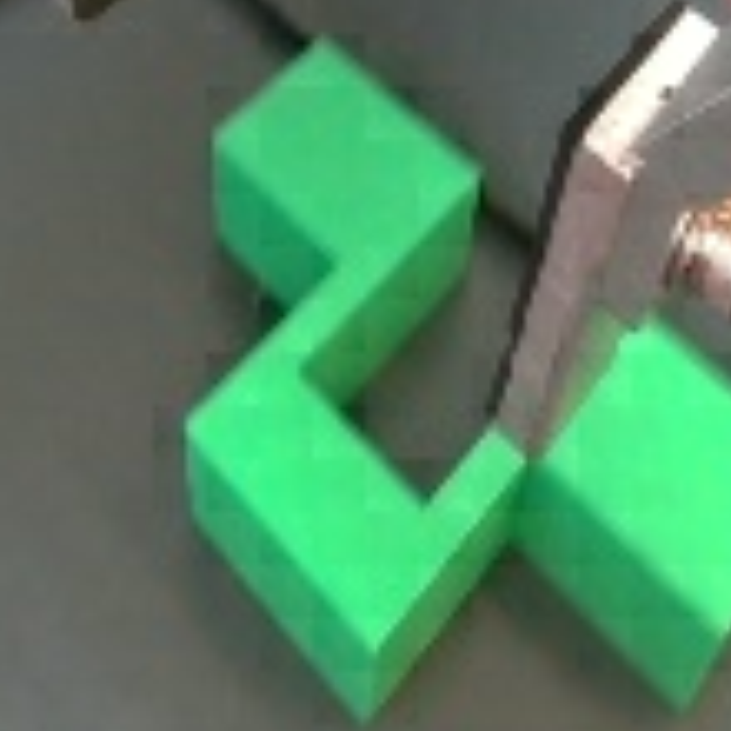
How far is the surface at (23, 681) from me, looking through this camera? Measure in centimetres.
24.1 cm
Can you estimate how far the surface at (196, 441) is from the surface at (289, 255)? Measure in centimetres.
6.1 cm
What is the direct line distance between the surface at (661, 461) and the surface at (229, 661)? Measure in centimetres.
10.7 cm
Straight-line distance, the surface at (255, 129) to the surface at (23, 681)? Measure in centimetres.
12.8 cm
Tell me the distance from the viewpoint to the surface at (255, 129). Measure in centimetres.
29.1 cm
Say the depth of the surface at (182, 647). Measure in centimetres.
24.9 cm
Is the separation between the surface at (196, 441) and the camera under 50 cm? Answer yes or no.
yes
